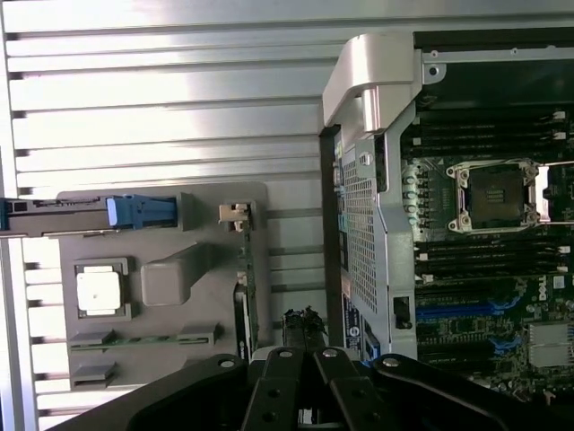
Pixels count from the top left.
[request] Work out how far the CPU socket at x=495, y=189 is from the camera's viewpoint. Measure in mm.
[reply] 362
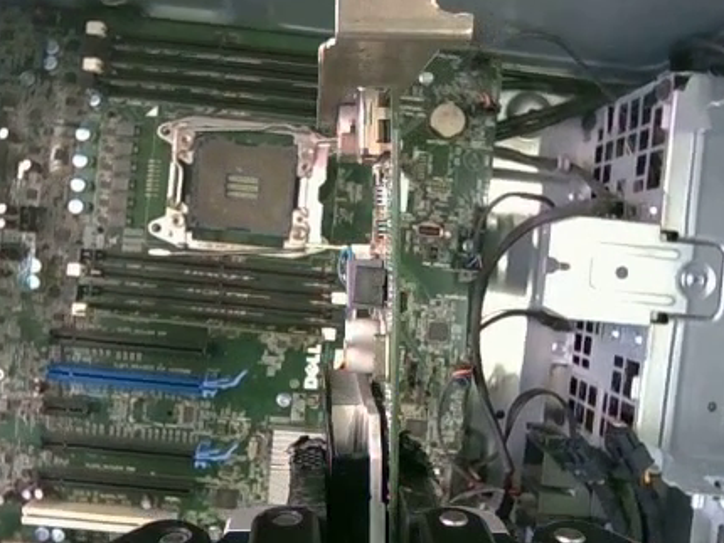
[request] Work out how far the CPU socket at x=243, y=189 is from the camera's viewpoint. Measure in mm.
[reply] 380
